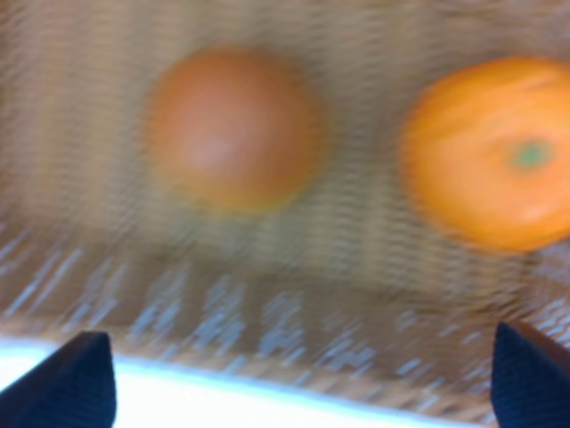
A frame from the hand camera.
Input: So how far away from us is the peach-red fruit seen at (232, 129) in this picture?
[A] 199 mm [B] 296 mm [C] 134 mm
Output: A
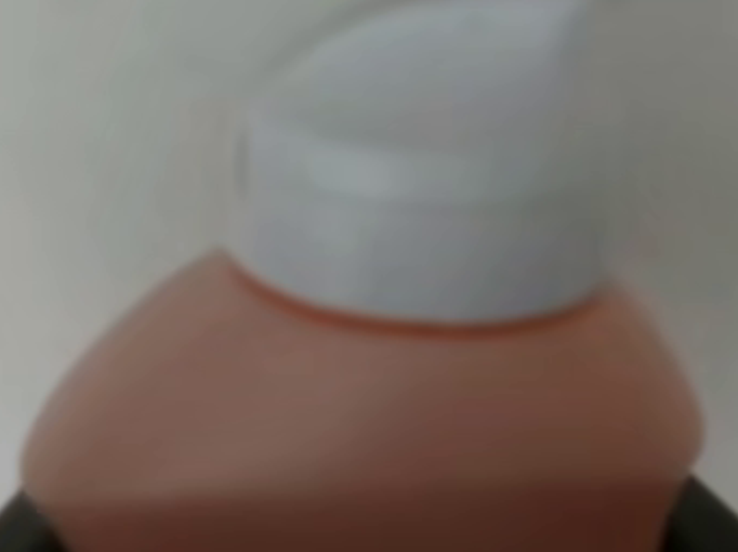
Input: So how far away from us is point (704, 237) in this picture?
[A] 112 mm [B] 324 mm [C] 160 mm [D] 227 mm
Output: C
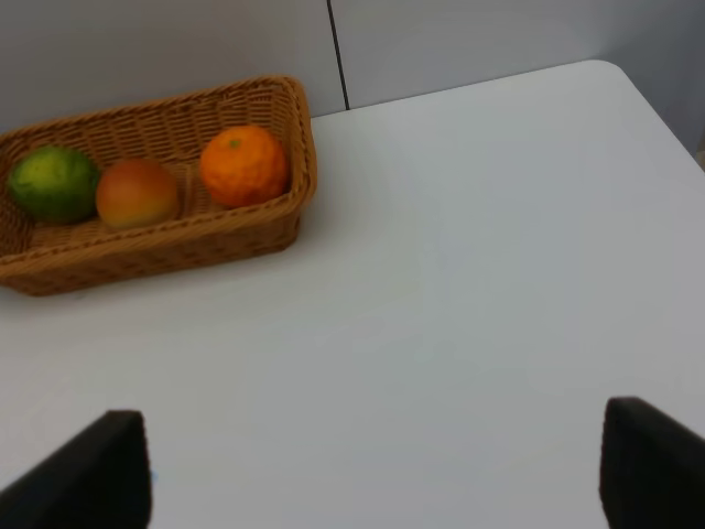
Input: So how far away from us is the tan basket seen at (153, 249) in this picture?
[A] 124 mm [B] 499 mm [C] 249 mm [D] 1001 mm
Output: B
